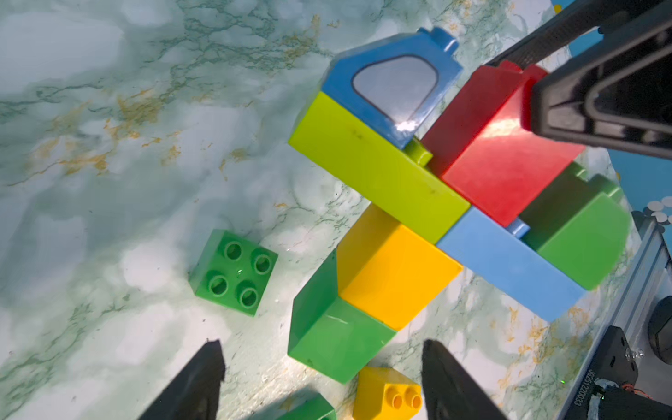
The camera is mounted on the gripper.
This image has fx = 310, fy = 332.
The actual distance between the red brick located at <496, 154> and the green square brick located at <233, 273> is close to 0.124 meters.
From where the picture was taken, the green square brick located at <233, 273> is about 0.154 meters away.
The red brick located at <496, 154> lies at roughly 0.106 meters from the camera.
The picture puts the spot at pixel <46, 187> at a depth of 0.144 meters.
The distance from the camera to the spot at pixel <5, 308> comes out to 0.137 meters.
